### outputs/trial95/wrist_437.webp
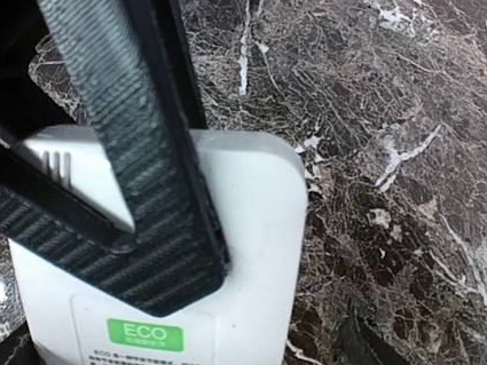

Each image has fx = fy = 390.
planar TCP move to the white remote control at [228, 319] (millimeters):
6 right, then 30 up
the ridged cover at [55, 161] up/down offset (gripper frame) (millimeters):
57 up
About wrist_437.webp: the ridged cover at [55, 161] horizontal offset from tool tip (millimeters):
23 left
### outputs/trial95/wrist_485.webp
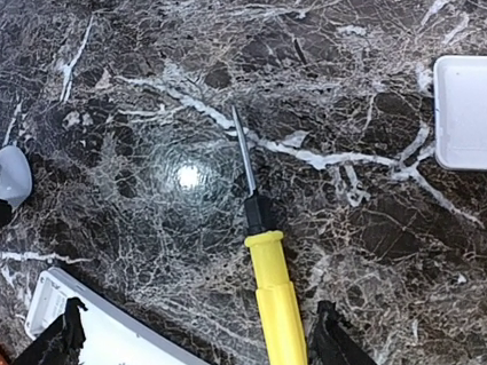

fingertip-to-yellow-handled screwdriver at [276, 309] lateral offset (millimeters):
37 right
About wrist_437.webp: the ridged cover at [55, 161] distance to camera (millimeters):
62
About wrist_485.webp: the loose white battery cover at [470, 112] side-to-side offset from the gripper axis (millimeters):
131 right
